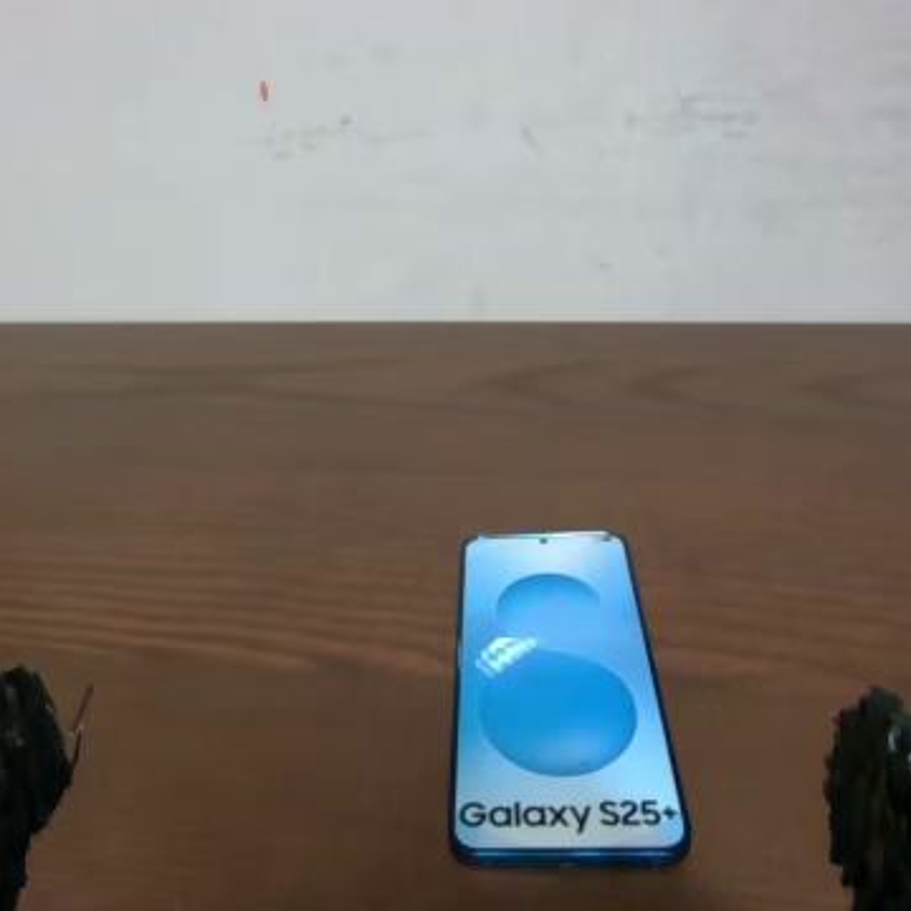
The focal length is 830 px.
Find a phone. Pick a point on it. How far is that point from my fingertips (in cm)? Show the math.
Where the fingertips would meet: pixel (436, 747), depth ≈ 9.5 cm
Phone: pixel (565, 775), depth ≈ 26.9 cm
Ahead = object depth − fingertip depth = 26.9 − 9.5 = 17.4 cm
Right of the fingertips ≈ 4.1 cm
Down from the fingertips ≈ 7.1 cm
Straight-line distance = √(ahead² + right² + down²) = √(17.4² + 4.1² + 7.1²) = 19.2 cm
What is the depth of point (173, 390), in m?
0.54
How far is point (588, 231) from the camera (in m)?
0.57
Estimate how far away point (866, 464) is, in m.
0.43
